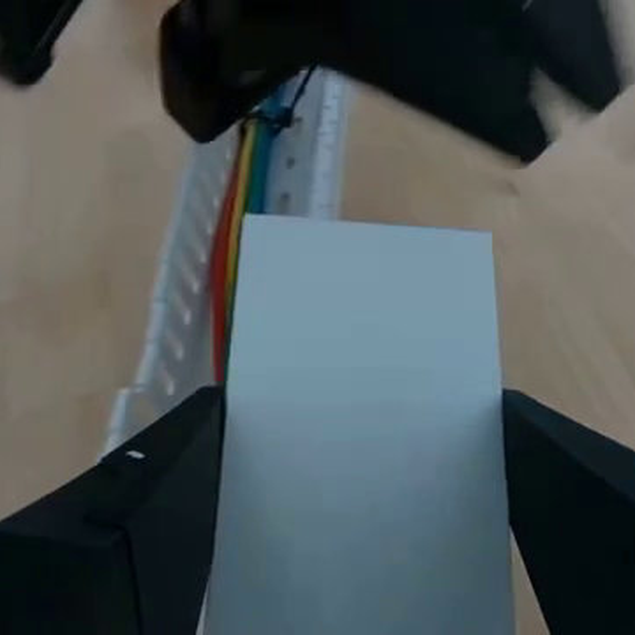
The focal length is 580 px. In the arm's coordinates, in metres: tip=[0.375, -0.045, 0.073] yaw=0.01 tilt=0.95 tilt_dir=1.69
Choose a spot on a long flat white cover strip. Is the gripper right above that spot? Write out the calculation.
Long flat white cover strip: at (358, 353)
Where the gripper would land: (354, 416)
Error right in the picture ≈ 0.002 m
Error up in the picture ≈ 0.009 m
Picture right, in the arm's axes = (cos(yaw), sin(yaw)) = (cos(0.01), sin(0.01)) = (1.000, 0.010)
Picture up, in the arm's axes = (-sin(yaw), cos(yaw)) = (-0.010, 1.000)
Move = error right × picture right + error up × picture up = 0.002 × (1.000, 0.010) + 0.009 × (-0.010, 1.000) = (0.002, 0.009) m
Goal = tip + move = (0.375, -0.045) + (0.002, 0.009) = (0.377, -0.036) m
Distance to move = √(0.002² + 0.009²) = 0.009 m
Lined up (within 0.02 m)? 0.009 < 0.02, so yes
